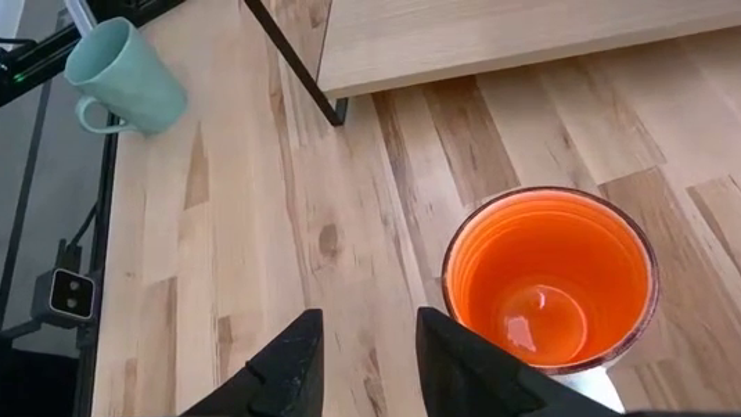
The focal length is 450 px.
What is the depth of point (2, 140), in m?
2.524
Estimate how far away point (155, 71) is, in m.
0.483
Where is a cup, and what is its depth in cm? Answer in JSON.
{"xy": [121, 76], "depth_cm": 44.8}
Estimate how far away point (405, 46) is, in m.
0.364
